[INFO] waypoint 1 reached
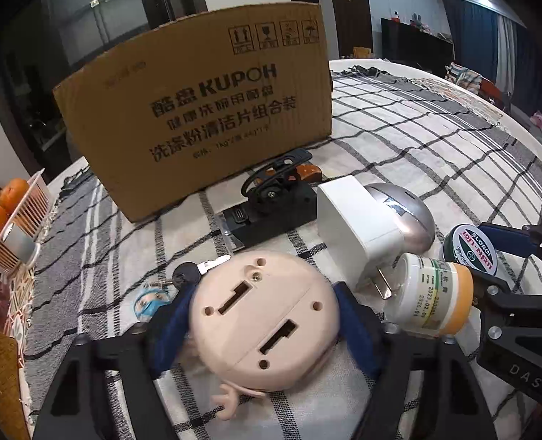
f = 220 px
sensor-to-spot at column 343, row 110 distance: 28.1 centimetres.
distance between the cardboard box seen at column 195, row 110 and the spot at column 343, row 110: 22.6 centimetres.
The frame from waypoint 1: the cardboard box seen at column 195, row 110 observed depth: 14.3 centimetres.
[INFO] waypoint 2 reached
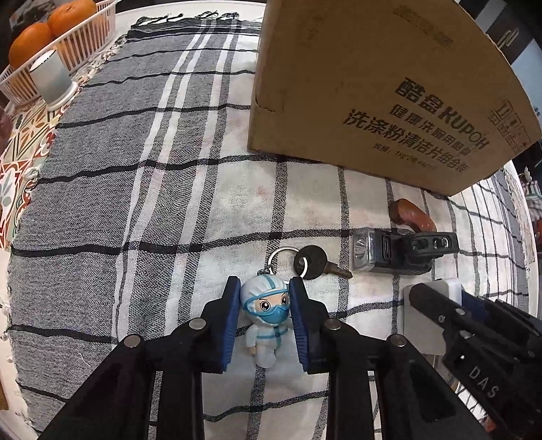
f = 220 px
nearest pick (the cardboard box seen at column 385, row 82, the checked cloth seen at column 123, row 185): The cardboard box.
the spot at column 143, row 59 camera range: 17.8 centimetres.
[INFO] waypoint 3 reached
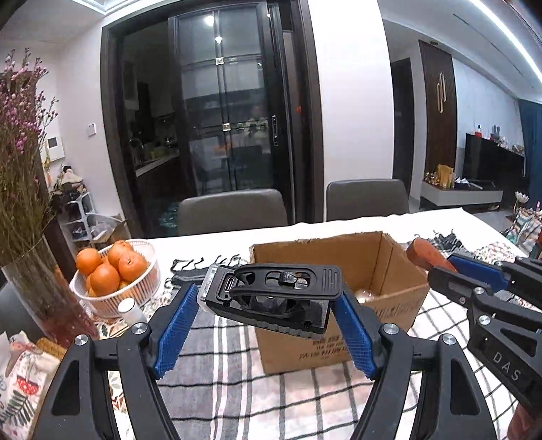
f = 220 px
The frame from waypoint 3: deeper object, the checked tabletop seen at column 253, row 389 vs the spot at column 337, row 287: The checked tabletop seen at column 253, row 389.
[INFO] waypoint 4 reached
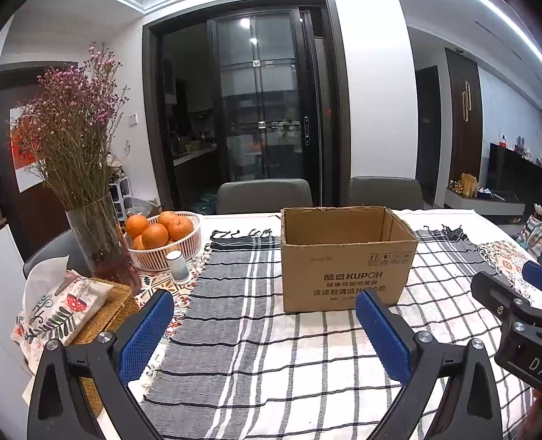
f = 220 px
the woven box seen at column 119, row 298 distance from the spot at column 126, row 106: 182.7 centimetres.
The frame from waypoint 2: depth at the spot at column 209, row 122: 15.8 centimetres.
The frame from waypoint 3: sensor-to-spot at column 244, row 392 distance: 24.4 centimetres.
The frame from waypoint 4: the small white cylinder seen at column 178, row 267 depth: 45.8 centimetres.
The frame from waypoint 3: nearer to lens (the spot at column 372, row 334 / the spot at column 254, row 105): The spot at column 372, row 334.
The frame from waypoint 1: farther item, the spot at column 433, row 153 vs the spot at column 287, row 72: The spot at column 433, row 153.
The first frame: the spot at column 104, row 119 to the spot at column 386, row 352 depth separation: 4.8 centimetres.
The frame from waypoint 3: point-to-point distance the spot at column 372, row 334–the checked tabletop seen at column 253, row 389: 27.8 centimetres.
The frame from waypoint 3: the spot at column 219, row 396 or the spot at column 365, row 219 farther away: The spot at column 365, row 219.
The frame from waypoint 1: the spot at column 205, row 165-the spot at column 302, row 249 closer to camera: The spot at column 302, row 249.
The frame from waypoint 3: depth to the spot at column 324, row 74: 119.5 centimetres.
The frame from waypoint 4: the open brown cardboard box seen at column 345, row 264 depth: 32.4 centimetres.
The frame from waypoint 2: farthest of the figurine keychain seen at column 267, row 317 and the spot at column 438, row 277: The spot at column 438, row 277.
